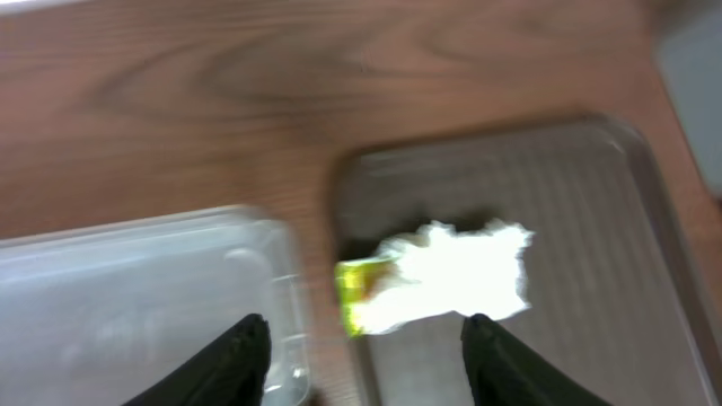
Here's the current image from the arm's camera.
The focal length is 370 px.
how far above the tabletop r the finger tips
20.2 cm.
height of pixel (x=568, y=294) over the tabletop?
0.0 cm.
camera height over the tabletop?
30.1 cm.
